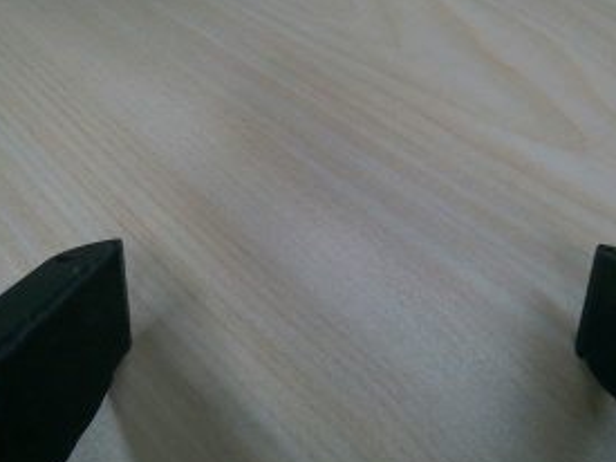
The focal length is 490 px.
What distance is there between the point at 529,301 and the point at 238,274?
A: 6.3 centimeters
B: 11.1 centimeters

A: 6.3 centimeters

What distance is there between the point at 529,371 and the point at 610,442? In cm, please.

1.8 centimeters

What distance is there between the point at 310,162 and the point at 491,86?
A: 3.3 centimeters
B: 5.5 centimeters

B: 5.5 centimeters

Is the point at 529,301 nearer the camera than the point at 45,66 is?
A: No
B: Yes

B: Yes

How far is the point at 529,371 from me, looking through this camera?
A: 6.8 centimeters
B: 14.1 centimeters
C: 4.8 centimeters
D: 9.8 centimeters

D: 9.8 centimeters

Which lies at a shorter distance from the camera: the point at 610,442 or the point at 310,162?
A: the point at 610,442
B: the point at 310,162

A: the point at 610,442

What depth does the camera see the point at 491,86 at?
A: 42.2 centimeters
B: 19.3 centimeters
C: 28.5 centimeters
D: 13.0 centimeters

D: 13.0 centimeters

